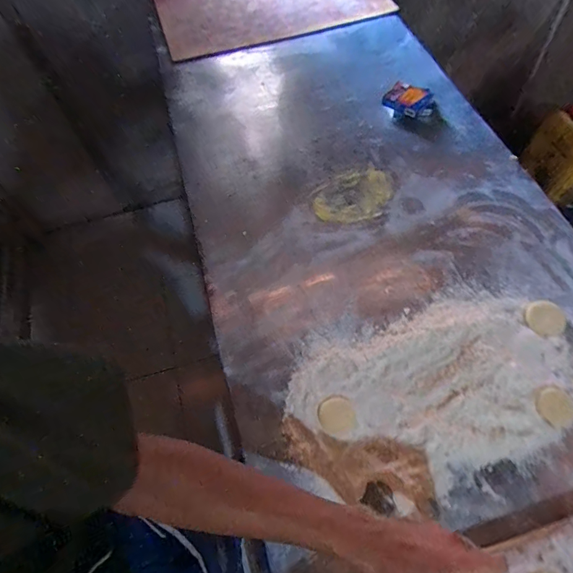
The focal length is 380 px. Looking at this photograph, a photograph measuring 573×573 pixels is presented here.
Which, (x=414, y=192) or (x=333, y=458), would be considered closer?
(x=333, y=458)

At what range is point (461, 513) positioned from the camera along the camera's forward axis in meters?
0.47

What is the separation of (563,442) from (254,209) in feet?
1.93

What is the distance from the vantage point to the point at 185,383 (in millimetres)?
553

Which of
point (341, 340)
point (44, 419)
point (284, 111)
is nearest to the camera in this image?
point (44, 419)

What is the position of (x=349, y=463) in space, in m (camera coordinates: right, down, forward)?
(0.083, 0.231, 0.496)

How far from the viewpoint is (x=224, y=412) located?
537 millimetres

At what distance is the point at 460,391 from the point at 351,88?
688 mm

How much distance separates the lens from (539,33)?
173.9 centimetres

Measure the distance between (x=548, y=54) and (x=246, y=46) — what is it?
1.57 meters

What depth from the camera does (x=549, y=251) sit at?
2.135ft

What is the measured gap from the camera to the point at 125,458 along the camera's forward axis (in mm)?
351

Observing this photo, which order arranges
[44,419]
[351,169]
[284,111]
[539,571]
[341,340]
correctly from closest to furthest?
[44,419] < [539,571] < [341,340] < [351,169] < [284,111]

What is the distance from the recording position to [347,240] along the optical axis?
0.67 metres

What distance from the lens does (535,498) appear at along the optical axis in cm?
47.5

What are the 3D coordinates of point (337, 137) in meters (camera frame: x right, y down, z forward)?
(0.104, -0.303, 0.773)

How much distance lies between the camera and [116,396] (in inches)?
13.99

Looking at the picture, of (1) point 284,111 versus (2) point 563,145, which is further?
(2) point 563,145

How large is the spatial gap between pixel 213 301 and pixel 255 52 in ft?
2.40

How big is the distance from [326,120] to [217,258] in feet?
1.28

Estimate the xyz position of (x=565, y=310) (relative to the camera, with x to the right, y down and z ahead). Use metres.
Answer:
(0.436, 0.037, 0.592)

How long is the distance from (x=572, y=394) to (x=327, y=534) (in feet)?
1.36
